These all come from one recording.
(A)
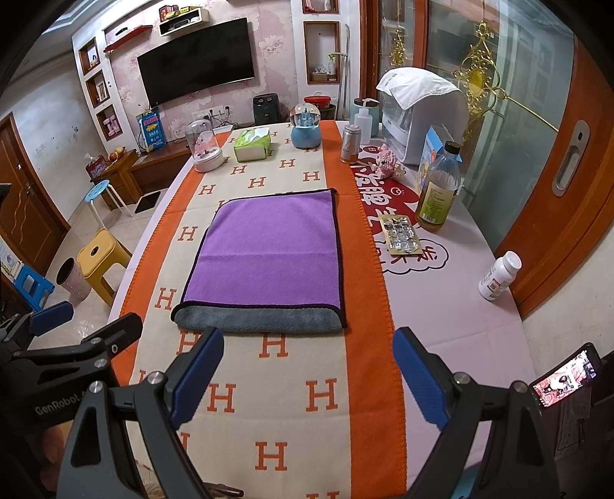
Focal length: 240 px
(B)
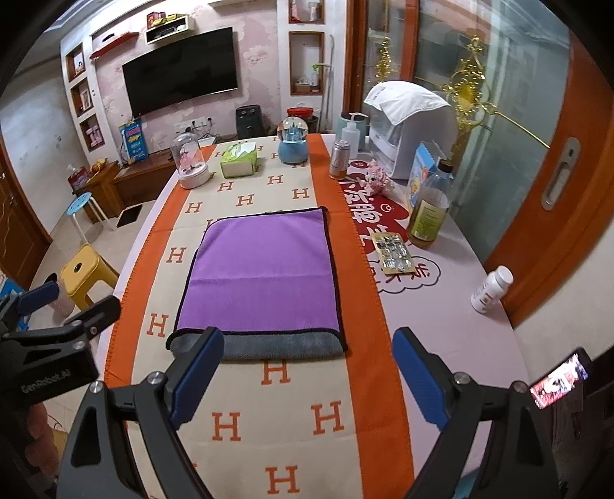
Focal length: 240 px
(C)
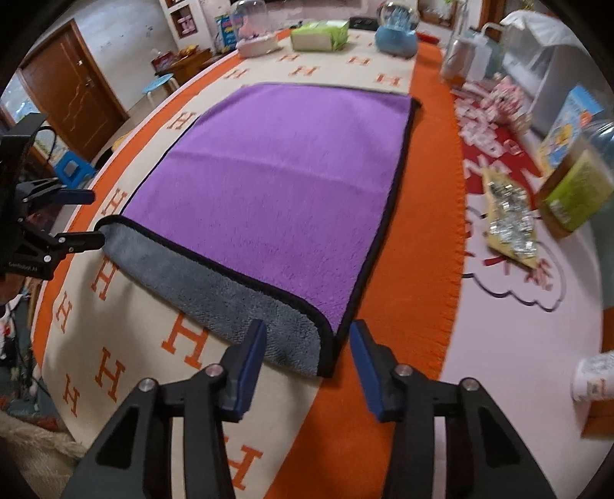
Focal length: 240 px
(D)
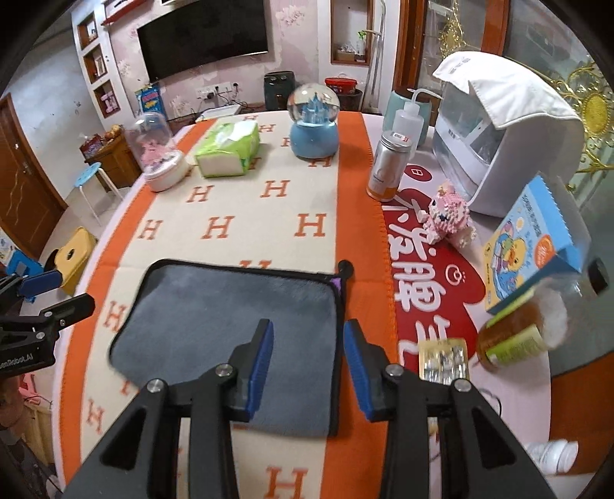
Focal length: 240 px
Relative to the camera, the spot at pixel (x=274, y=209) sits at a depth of thirty-seven centimetres.
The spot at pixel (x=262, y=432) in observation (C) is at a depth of thirteen centimetres.
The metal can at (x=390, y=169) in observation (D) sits thirty-two centimetres from the camera.
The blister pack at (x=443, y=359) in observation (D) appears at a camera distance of twenty-three centimetres.
